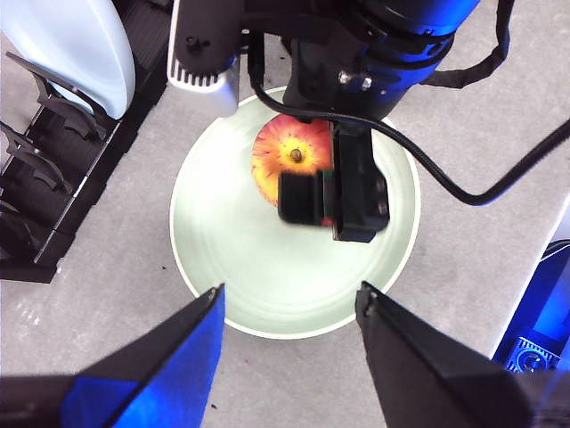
Q1. What's the depth of the green plate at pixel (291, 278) in this frame? Tell me briefly.
A1. Maybe 0.320 m.

